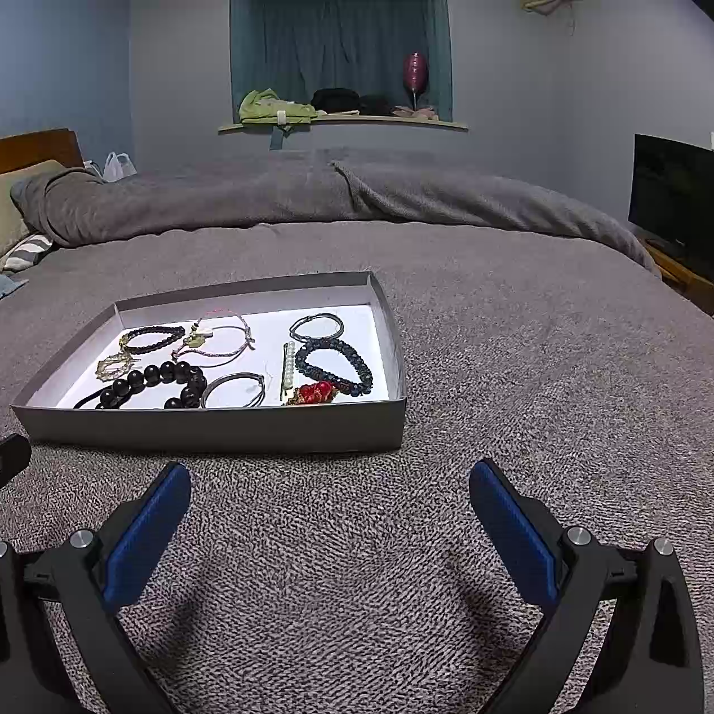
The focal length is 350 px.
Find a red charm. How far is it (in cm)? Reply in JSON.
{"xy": [314, 393], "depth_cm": 20.8}
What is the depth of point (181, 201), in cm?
71.8
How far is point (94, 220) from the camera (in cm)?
75.9
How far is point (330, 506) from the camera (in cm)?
15.8
